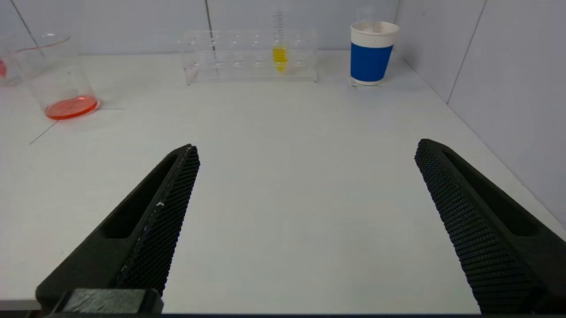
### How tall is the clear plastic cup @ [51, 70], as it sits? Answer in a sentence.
Its top is 10.3 cm up.

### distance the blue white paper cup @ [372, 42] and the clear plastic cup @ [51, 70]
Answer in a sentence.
It comes to 46.5 cm.

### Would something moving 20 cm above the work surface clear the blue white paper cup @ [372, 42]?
yes

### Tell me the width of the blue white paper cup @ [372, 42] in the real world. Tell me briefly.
Probably around 6.3 cm.

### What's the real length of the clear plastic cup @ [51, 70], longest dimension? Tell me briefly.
Around 13.1 cm, longest side.

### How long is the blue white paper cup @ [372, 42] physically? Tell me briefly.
10.4 cm.

